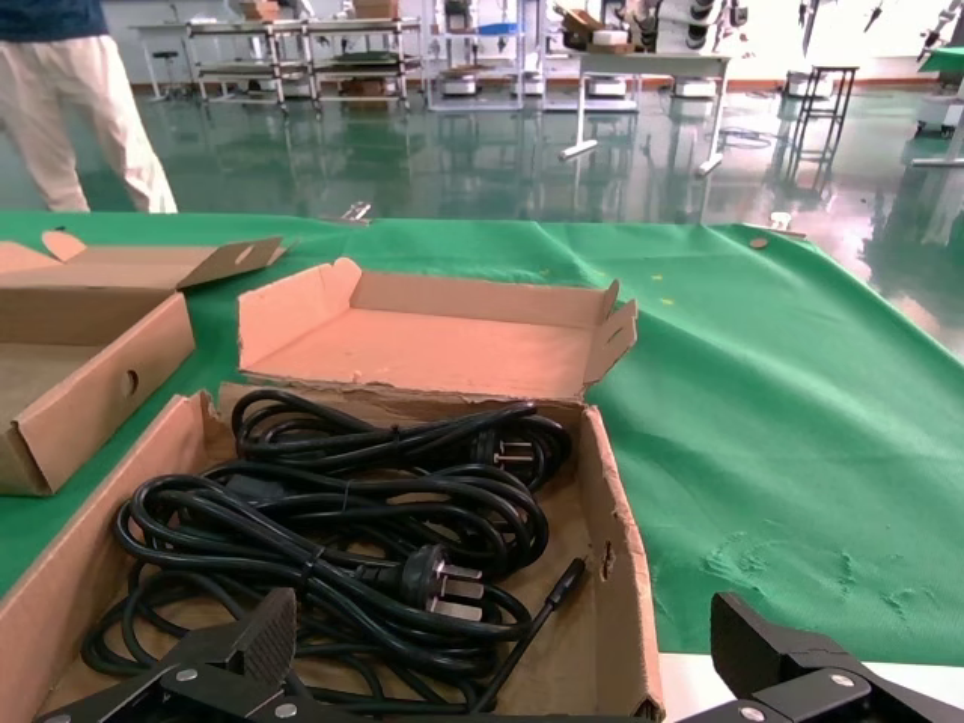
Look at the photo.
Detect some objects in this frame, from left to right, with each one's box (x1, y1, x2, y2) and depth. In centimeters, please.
open cardboard box: [0, 232, 283, 496], 47.4 cm
open cardboard box: [0, 259, 663, 723], 43.9 cm
black power cable: [81, 390, 571, 715], 29.3 cm
metal shelf cart: [187, 20, 310, 113], 412.4 cm
metal shelf cart: [306, 18, 426, 110], 384.5 cm
metal shelf cart: [422, 0, 526, 111], 383.3 cm
white workbench: [560, 53, 732, 175], 256.1 cm
white workbench: [660, 654, 964, 723], 24.1 cm
black stool: [794, 65, 859, 146], 341.3 cm

